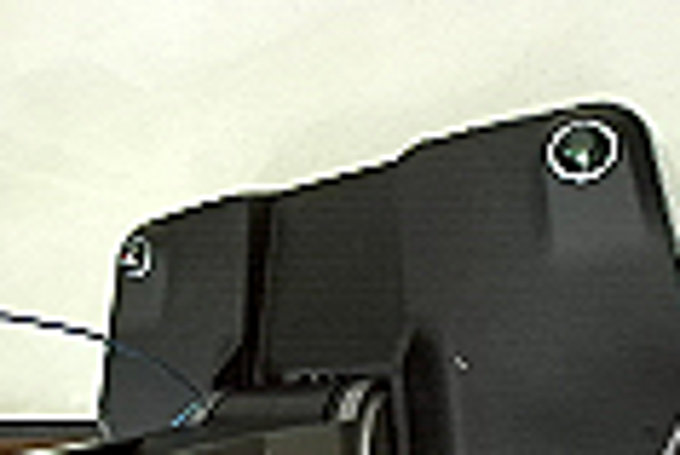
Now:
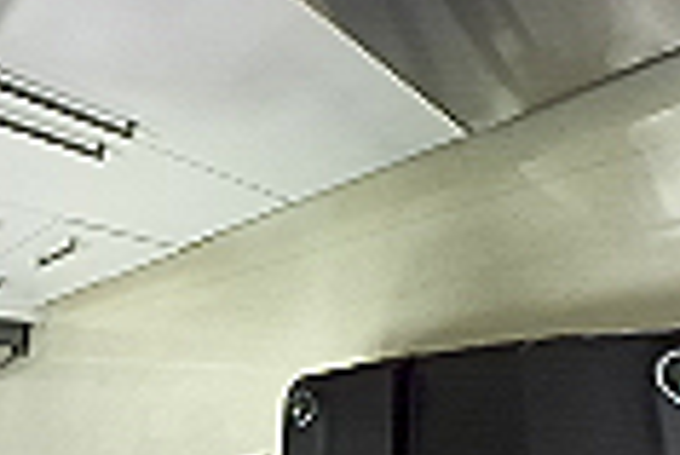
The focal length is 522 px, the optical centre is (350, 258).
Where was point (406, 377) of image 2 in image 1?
[267, 211]
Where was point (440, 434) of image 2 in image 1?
[302, 271]
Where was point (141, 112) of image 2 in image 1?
out of view
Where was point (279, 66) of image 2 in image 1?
out of view
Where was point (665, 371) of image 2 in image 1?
[558, 148]
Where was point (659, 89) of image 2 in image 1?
out of view
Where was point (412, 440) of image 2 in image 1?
[268, 281]
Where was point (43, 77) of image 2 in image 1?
out of view
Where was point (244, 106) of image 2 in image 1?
out of view
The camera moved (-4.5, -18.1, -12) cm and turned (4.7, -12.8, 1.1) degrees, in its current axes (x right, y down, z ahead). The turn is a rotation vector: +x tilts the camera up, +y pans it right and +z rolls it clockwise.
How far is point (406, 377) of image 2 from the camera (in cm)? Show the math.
Match in image 1: (267, 211)
Lens distortion: small
With the camera's turn undone = (267, 211) rotated by (-4.7, 12.8, -1.1) degrees = (384, 255)
Parallax in y = 255 - 377 = -122 px
Pixels from centre = 255 - 258 = -3 px
Depth = (focal length · move down - pixels from centre · move ahead) / parallax = (522 · (-18.1) - (-3) · (-12)) / (-122) = (-9448.2 - 36) / (-122) = -9484.2 / (-122) = 77.7 cm
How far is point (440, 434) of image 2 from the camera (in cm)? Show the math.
Match in image 1: (302, 271)
Lens distortion: small
With the camera's turn undone = (302, 271) rotated by (-4.7, 12.8, -1.1) degrees = (420, 314)
Parallax in y = 314 - 434 = -120 px
Pixels from centre = 314 - 258 = 56 px
Depth = (focal length · move down - pixels from centre · move ahead) / parallax = (522 · (-18.1) - 56 · (-12)) / (-120) = (-9448.2 - (-672)) / (-120) = -8776.2 / (-120) = 73.1 cm
